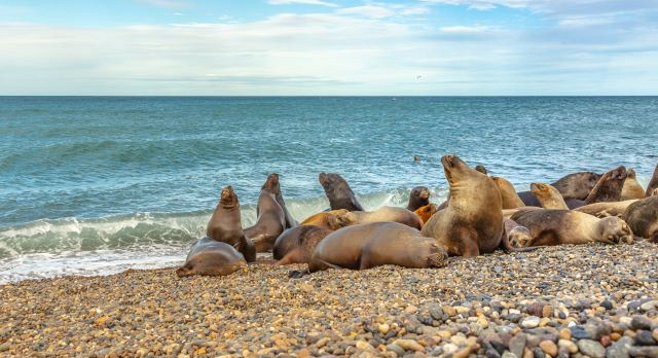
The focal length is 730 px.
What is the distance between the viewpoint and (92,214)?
1741cm

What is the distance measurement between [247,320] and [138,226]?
9971 mm

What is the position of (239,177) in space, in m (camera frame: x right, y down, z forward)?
(-3.07, -0.05, 24.80)

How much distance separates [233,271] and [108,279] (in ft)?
6.12

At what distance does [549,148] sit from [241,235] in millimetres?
26932

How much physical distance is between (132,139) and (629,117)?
50600mm

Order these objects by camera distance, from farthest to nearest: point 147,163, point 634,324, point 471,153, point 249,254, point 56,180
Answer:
point 471,153, point 147,163, point 56,180, point 249,254, point 634,324

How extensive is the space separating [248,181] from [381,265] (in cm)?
1568

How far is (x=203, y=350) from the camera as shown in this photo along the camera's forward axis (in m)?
5.32

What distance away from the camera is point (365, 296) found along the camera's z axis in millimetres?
6848

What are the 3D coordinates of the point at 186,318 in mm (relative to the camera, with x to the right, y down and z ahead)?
(-1327, 1298, 6773)

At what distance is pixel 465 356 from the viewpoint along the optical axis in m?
4.32

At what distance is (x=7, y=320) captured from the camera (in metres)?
7.53

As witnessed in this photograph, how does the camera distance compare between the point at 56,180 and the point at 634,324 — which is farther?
the point at 56,180

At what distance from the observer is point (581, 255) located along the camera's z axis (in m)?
8.75

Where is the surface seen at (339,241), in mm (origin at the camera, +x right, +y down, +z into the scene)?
(136, 784, 9164)

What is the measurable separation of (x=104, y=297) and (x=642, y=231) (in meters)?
7.52

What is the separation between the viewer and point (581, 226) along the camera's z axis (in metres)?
10.5

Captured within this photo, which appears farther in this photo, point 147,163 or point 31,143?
point 31,143

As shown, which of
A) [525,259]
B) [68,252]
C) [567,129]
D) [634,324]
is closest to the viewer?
[634,324]

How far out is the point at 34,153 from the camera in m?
30.9

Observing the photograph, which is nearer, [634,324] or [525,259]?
[634,324]

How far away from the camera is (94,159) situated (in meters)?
29.4
